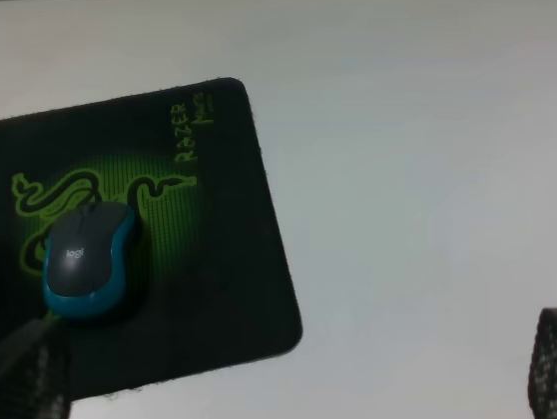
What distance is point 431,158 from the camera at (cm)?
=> 46.6 cm
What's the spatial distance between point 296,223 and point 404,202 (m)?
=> 0.081 m
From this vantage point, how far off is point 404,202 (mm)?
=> 444 mm
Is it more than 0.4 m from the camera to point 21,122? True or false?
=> true
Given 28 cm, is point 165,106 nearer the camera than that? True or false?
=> false
